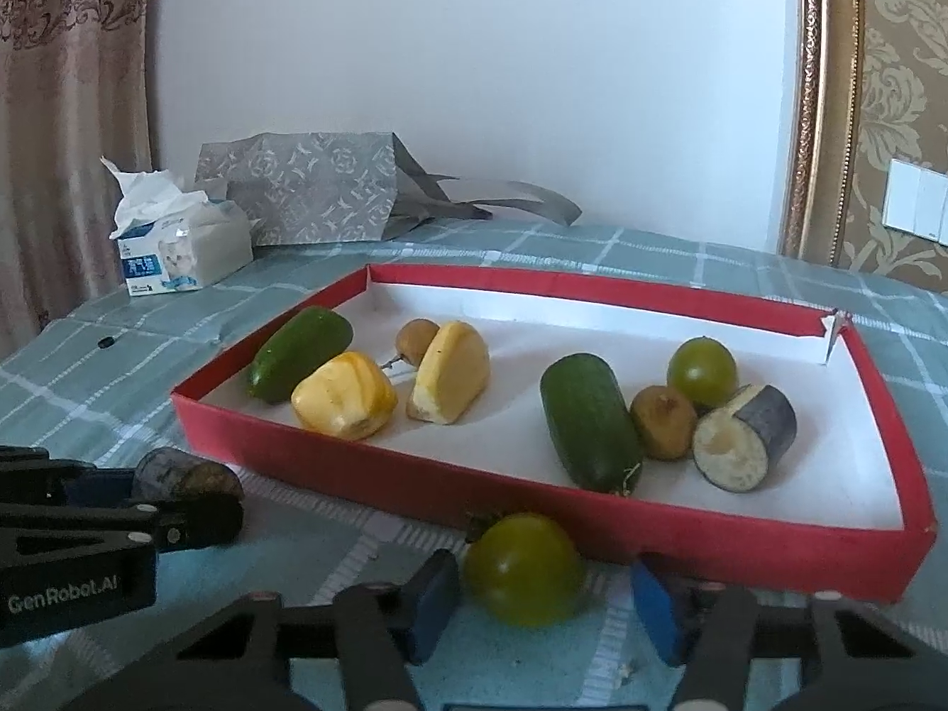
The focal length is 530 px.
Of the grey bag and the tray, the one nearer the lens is the tray.
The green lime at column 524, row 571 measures 4 cm across.
